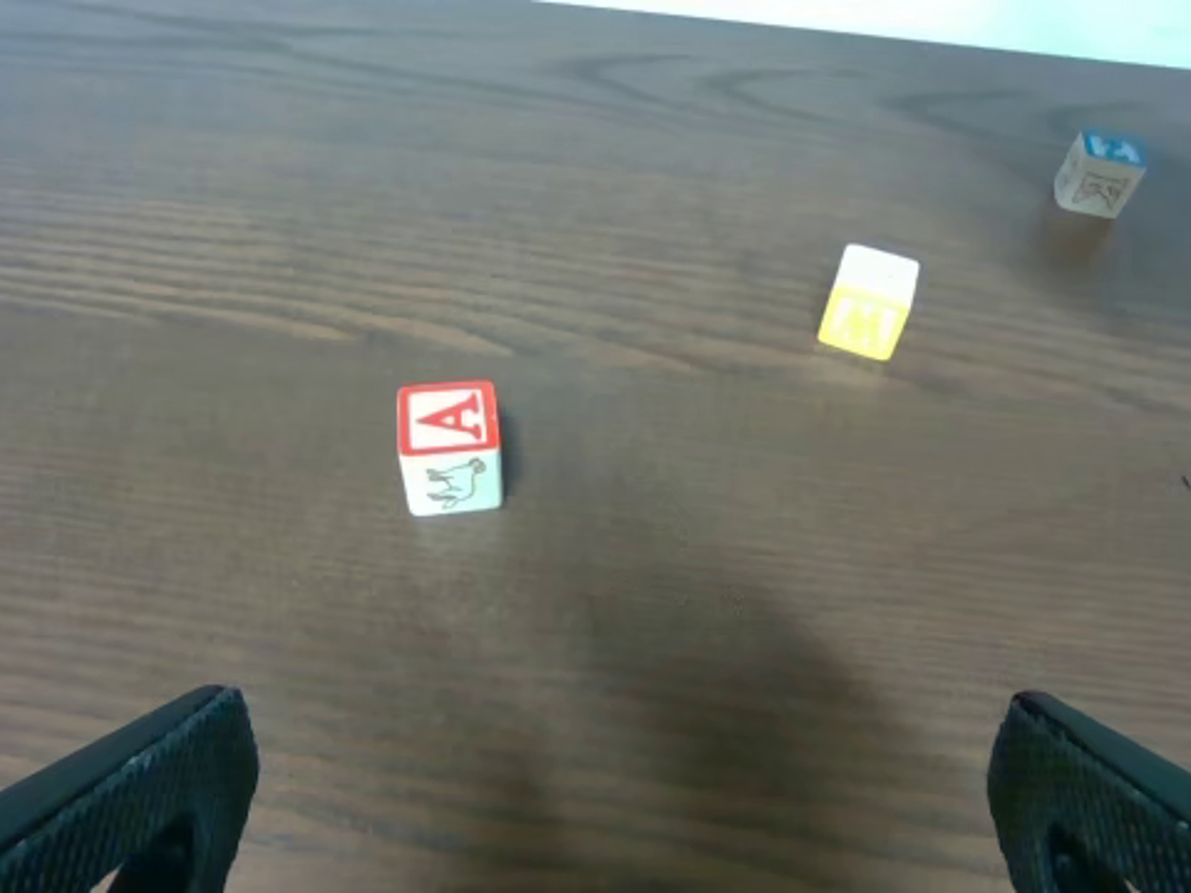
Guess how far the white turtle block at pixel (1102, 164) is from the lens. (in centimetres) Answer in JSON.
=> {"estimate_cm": 39.6}
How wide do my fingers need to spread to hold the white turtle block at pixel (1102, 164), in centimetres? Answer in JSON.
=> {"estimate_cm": 3.6}
